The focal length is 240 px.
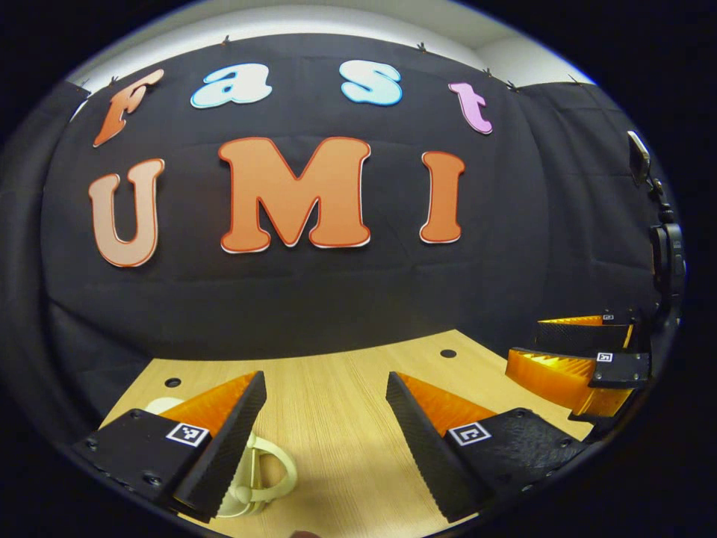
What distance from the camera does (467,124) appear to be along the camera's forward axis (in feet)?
1.937

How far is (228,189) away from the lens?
0.478 m

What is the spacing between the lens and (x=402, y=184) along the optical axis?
0.608m

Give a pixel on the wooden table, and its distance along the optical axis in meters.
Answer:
(334, 441), 0.402 meters

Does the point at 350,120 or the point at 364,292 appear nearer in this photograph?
the point at 350,120

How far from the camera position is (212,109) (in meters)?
0.387

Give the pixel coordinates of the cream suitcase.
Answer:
(256,478)

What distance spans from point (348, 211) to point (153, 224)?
0.519m

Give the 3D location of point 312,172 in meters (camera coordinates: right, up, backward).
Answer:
(-0.104, 0.266, -0.525)

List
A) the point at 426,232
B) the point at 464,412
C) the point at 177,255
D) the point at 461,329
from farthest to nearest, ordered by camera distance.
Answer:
the point at 461,329
the point at 426,232
the point at 177,255
the point at 464,412

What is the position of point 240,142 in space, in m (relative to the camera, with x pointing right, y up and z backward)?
(-0.268, 0.350, -0.446)

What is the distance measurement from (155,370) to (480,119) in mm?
1492

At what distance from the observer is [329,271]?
62.6cm

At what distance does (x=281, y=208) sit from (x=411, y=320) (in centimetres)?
55.5

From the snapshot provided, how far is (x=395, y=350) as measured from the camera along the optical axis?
759mm

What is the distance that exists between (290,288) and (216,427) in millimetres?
559

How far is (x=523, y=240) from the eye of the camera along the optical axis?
80.2cm

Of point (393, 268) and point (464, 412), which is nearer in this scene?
point (464, 412)

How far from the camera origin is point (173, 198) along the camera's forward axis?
44.0 centimetres
